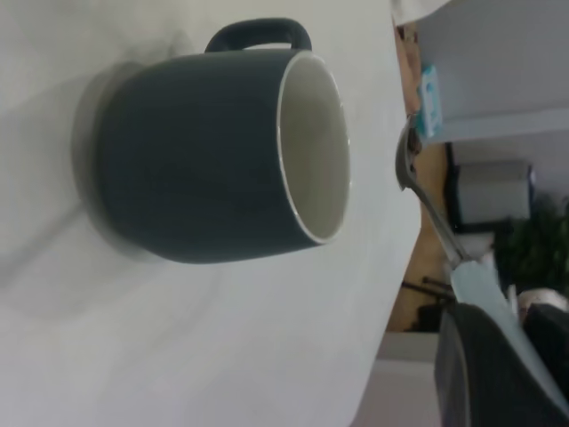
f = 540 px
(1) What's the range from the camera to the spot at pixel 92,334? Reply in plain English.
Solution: The depth is 9.1 inches.
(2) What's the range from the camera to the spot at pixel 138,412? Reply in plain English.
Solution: The depth is 10.0 inches.
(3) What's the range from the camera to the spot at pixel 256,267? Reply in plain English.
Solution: The depth is 14.2 inches.
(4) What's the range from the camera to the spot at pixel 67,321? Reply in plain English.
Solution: The depth is 8.7 inches.
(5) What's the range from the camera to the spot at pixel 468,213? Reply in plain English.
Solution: The depth is 165.5 inches.
